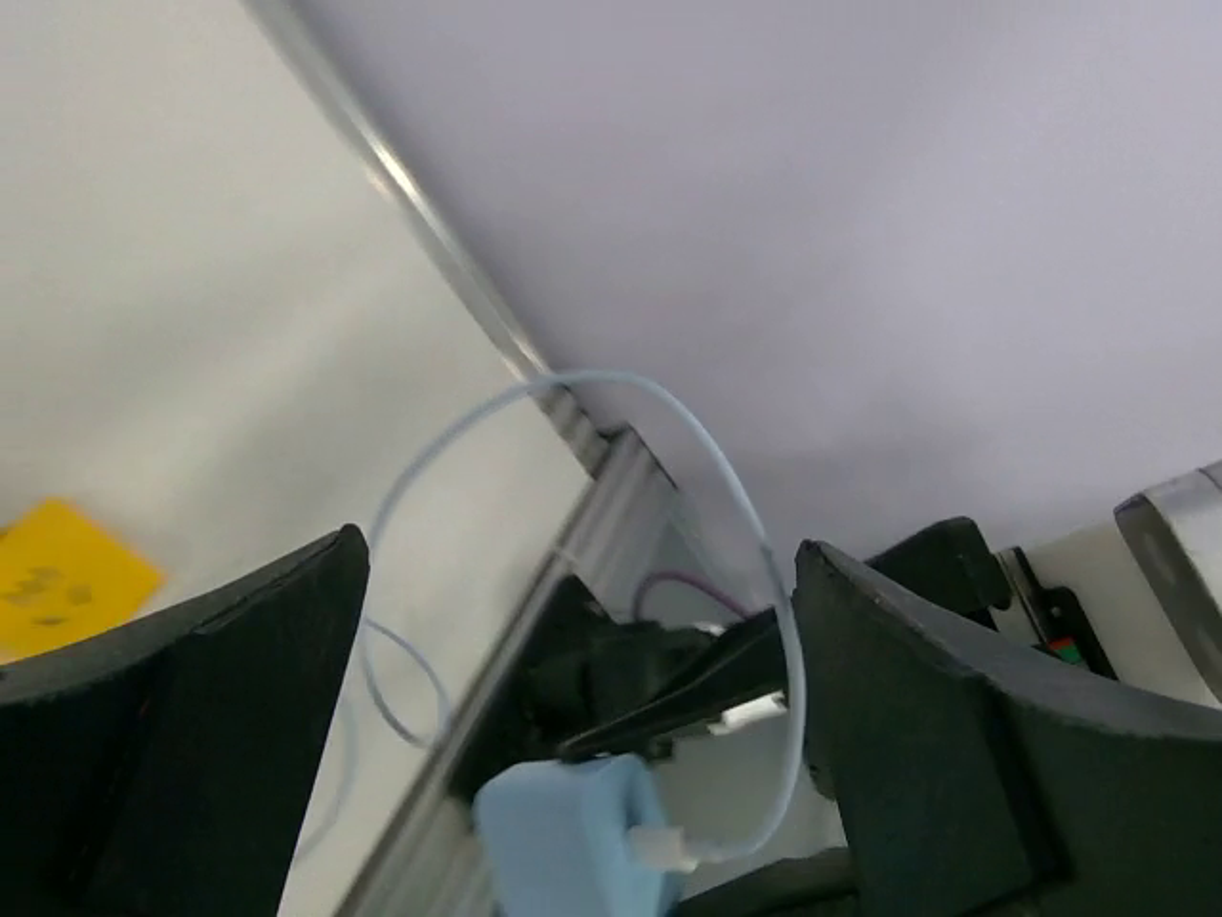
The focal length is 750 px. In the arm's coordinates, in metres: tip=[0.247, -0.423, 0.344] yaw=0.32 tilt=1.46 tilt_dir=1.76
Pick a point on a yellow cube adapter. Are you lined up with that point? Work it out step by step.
Yellow cube adapter: pixel (73, 583)
Where the gripper would land, going straight down: (45, 725)
Gap right in the picture ≈ -0.024 m (as if seen from straight overhead; perspective puts the point's pixel right of the landing spot)
Gap up in the picture ≈ 0.045 m
Picture right, in the arm's axes = (cos(yaw), sin(yaw)) = (cos(0.32), sin(0.32)) = (0.949, 0.315)
Picture up, in the arm's axes = (-sin(yaw), cos(yaw)) = (-0.315, 0.949)
Move = gap right · picture right + gap up · picture up = -0.024 · (0.949, 0.315) + 0.045 · (-0.315, 0.949) = (-0.037, 0.035) m
Target = tip + move = (0.247, -0.423) + (-0.037, 0.035) = (0.210, -0.388) m
Length of the move = √((-0.037)² + 0.035²) = 0.051 m
Lined up (within 0.02 m)? 0.051 ≥ 0.02, so no
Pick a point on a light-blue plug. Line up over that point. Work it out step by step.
Light-blue plug: pixel (554, 820)
Where the gripper would land, going straight down: (45, 725)
Gap right in the picture ≈ 0.048 m
Gap up in the picture ≈ -0.044 m
Picture right, in the arm's axes = (cos(yaw), sin(yaw)) = (cos(0.32), sin(0.32)) = (0.949, 0.315)
Picture up, in the arm's axes = (-sin(yaw), cos(yaw)) = (-0.315, 0.949)
Move = gap right · picture right + gap up · picture up = 0.048 · (0.949, 0.315) + (-0.044) · (-0.315, 0.949) = (0.059, -0.027) m
Target = tip + move = (0.247, -0.423) + (0.059, -0.027) = (0.306, -0.450) m
Length of the move = √(0.059² + (-0.027)²) = 0.065 m
Lined up already (within 0.02 m)? 0.065 ≥ 0.02, so no
